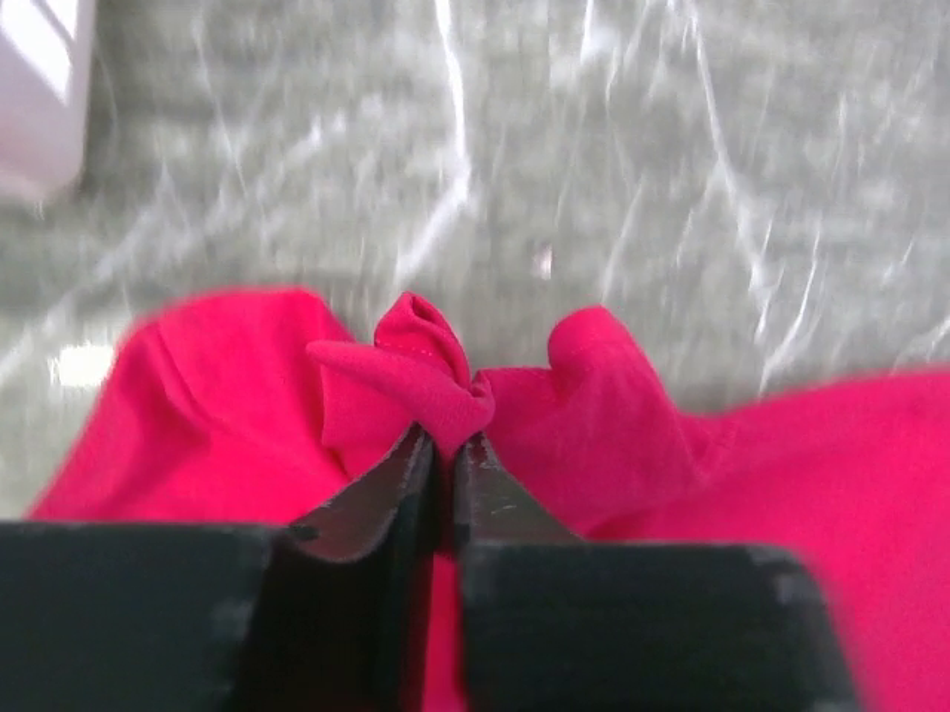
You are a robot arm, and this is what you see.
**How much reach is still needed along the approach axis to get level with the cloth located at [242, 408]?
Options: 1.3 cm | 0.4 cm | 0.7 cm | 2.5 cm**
2.5 cm

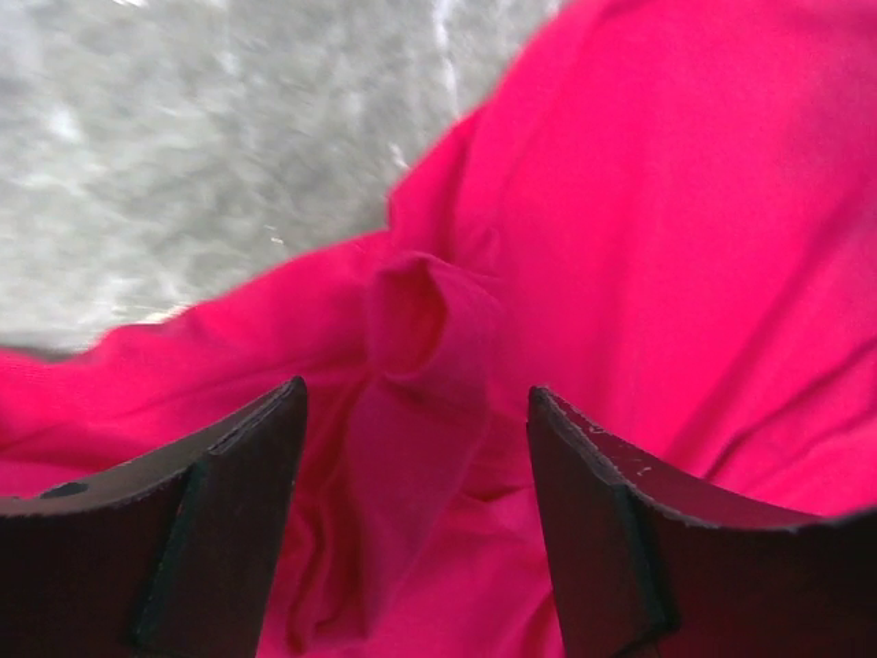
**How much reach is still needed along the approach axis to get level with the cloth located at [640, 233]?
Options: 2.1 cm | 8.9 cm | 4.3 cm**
8.9 cm

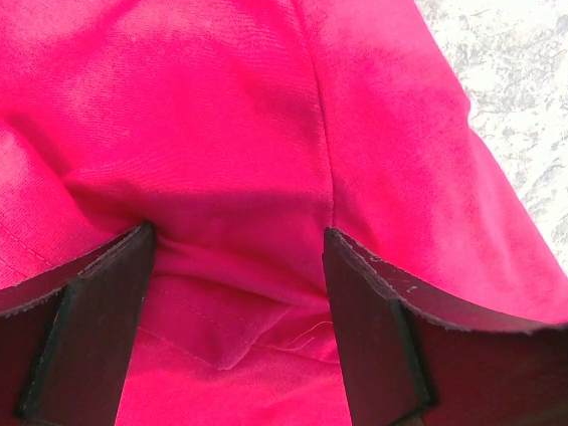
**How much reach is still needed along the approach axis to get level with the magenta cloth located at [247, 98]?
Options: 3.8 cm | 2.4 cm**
3.8 cm

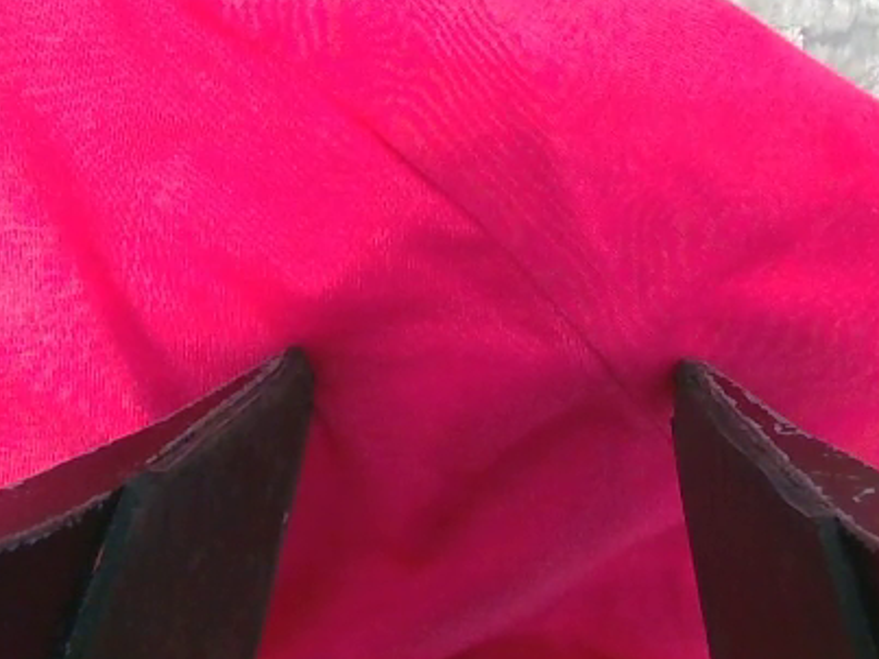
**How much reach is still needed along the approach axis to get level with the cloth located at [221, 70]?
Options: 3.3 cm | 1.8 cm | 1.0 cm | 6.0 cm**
3.3 cm

